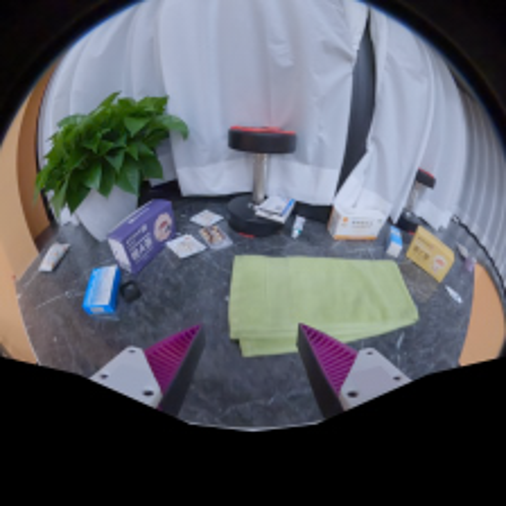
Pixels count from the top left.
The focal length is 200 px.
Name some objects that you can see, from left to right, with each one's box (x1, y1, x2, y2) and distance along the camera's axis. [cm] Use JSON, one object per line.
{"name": "blue box", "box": [81, 267, 120, 316], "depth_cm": 28.4}
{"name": "purple box", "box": [108, 199, 176, 273], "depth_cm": 37.5}
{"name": "small black object", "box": [120, 280, 140, 303], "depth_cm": 32.3}
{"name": "white packet", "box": [167, 235, 206, 258], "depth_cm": 45.8}
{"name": "white packet", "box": [190, 210, 224, 226], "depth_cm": 56.5}
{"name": "white packet", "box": [199, 226, 233, 248], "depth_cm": 49.2}
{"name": "green towel", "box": [228, 255, 418, 357], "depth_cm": 33.5}
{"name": "small black object", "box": [228, 194, 285, 237], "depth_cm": 47.6}
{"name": "white tube", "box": [291, 217, 305, 239], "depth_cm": 52.8}
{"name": "white and orange box", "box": [328, 206, 386, 239], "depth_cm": 49.8}
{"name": "blue box", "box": [386, 226, 402, 258], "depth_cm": 48.5}

